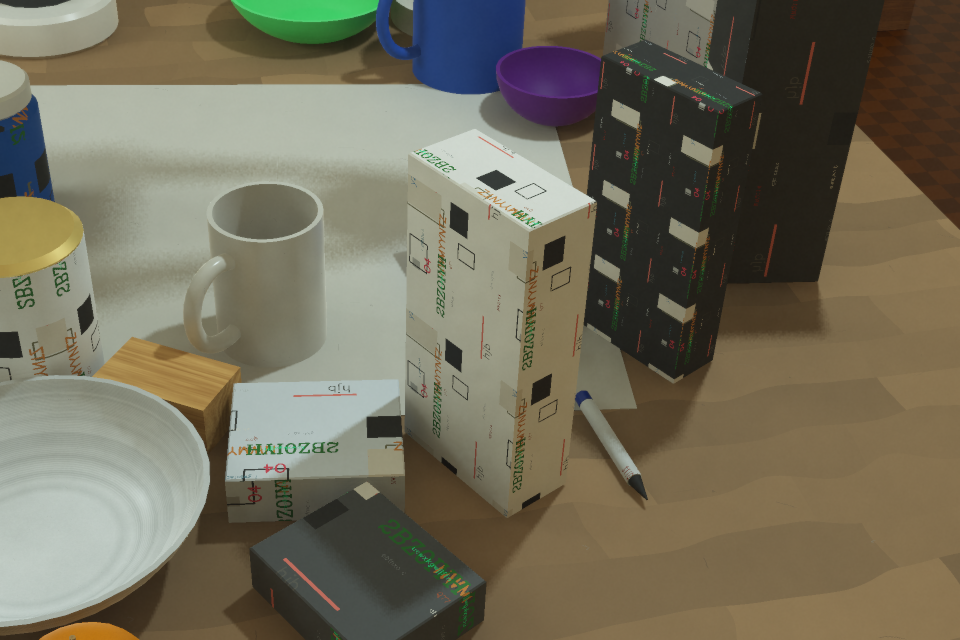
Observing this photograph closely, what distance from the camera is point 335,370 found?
784mm

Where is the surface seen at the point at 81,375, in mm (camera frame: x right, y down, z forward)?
(-217, 30, 723)

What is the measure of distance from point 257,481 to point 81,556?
0.303 ft

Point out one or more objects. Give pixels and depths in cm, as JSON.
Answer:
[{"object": "box", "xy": [665, 203], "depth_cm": 73.4}, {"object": "bowl", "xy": [550, 80], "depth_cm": 107.4}]

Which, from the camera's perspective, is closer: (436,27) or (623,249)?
(623,249)

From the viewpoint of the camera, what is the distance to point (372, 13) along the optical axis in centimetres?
111.2

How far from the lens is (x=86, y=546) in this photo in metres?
0.66

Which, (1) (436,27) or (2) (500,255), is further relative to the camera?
(1) (436,27)

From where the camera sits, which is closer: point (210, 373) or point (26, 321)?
point (26, 321)

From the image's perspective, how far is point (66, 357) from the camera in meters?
0.71

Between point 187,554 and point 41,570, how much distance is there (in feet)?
0.23

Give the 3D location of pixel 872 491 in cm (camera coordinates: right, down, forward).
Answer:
(21.3, 9.3, 72.1)

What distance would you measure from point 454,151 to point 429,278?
0.07m

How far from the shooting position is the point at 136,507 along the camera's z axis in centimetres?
67.8

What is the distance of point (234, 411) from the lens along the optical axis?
70.5cm

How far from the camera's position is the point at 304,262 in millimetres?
751

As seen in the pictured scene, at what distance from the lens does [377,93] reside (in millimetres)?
1071

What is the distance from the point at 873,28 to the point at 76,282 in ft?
1.55
